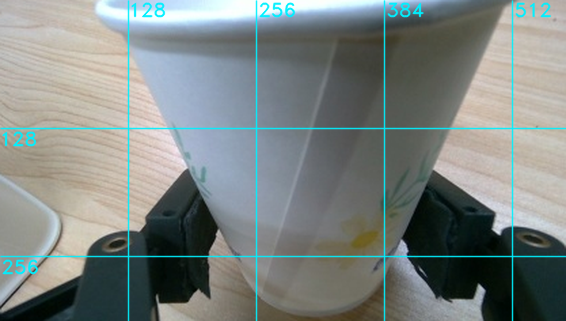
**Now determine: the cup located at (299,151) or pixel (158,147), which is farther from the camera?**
Pixel (158,147).

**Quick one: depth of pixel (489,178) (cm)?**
12.5 cm.

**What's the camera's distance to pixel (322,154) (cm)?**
4.4 cm.

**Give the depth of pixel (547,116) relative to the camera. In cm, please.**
13.8 cm.

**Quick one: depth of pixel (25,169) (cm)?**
15.9 cm.

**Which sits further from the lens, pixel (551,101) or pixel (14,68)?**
Pixel (14,68).

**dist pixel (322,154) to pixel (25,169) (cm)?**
18.6 cm.

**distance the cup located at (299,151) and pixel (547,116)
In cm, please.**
15.4 cm.

